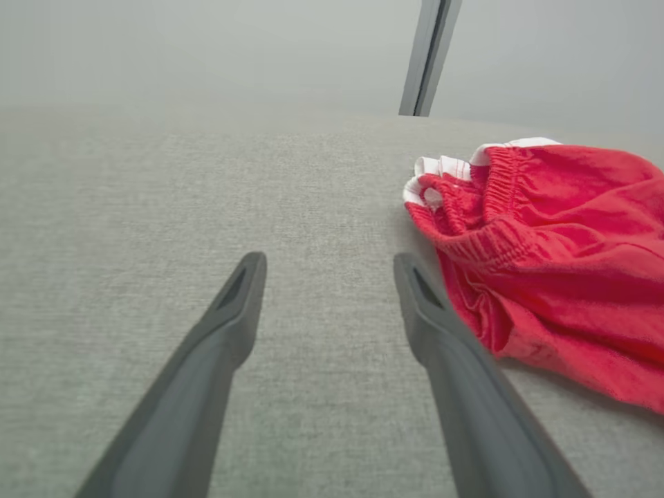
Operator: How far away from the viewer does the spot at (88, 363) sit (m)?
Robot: 0.138 m, roughly.
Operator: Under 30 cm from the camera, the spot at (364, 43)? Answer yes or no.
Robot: No.
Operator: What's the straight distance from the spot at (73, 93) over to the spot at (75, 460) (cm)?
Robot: Straight line: 70.5 cm.
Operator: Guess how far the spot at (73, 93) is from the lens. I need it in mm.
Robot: It's 599 mm away.
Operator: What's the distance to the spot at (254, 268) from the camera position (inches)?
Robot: Its depth is about 3.8 in.
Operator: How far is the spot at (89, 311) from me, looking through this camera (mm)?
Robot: I'd estimate 154 mm.
